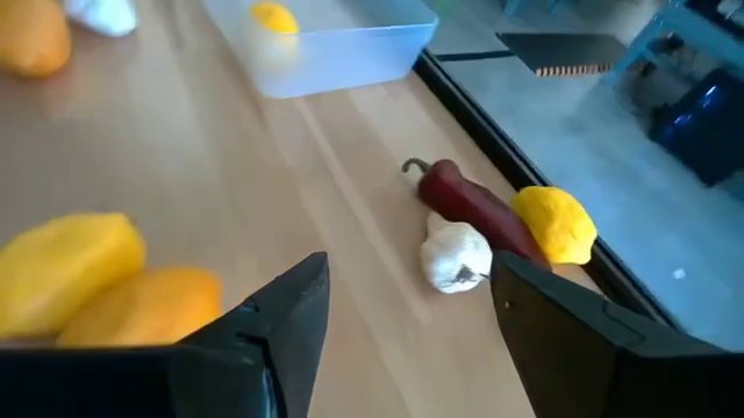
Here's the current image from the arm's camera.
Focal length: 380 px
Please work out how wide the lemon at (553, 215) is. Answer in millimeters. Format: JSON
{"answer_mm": 43}
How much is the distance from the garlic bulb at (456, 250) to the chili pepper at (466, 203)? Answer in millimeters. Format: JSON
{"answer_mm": 55}
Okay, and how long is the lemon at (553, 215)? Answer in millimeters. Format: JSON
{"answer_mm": 69}
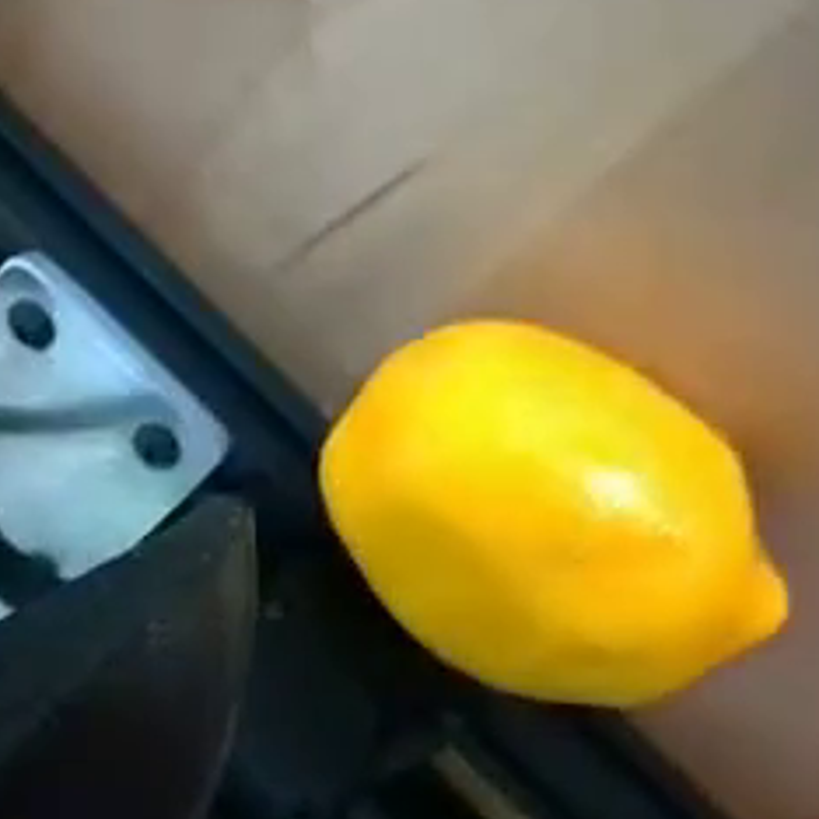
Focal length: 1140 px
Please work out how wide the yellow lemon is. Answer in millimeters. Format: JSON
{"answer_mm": 63}
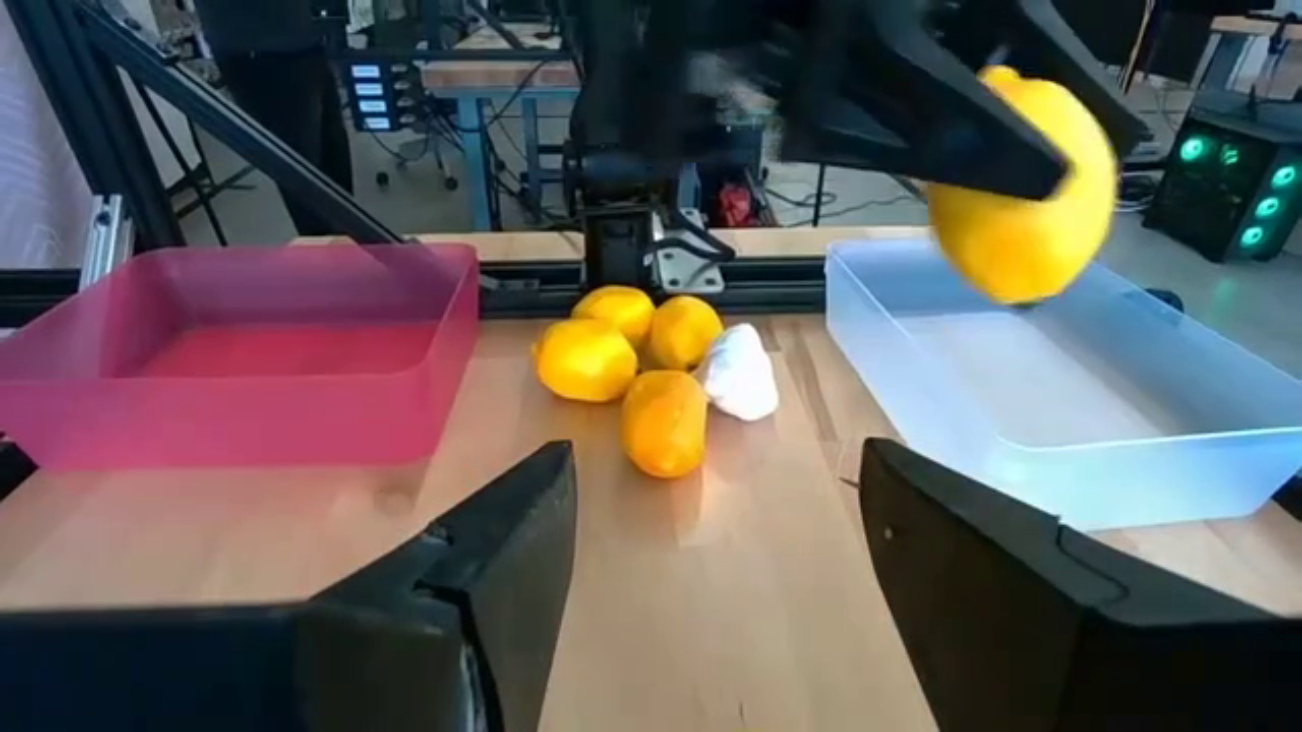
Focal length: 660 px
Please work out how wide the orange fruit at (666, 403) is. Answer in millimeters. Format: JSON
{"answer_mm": 47}
